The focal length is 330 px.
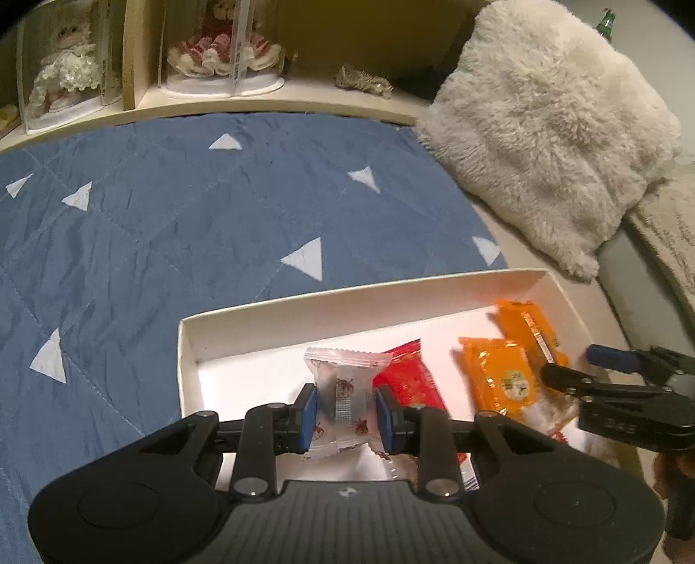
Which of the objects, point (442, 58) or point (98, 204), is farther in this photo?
point (442, 58)

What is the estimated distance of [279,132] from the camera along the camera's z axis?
0.33m

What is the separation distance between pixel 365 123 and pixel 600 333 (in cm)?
45.7

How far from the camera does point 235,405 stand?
186 millimetres

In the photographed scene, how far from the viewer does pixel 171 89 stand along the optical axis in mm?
328

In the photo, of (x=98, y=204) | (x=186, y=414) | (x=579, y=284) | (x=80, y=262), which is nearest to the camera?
(x=186, y=414)

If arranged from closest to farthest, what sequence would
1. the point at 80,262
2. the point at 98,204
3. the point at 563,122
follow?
the point at 80,262 < the point at 98,204 < the point at 563,122

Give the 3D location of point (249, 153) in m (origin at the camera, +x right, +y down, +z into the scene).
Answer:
(-0.101, -0.170, 0.298)

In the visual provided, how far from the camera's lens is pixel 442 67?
0.58 metres

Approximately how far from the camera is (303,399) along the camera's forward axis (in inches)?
4.79

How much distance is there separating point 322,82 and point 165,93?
10.60 inches

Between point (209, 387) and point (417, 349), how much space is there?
14.0 cm

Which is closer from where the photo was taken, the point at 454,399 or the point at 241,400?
the point at 241,400

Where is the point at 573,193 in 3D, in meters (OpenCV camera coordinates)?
(0.297, -0.161, 0.325)

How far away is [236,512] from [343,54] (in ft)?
2.44

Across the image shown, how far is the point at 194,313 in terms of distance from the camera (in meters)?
0.20

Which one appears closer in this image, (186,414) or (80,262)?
(186,414)

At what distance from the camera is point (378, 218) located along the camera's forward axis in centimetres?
30.0

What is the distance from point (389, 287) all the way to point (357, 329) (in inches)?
1.65

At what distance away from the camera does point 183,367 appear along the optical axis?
0.479ft

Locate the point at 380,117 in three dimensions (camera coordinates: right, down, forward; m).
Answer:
(0.053, -0.309, 0.434)

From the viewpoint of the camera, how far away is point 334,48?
0.49 metres
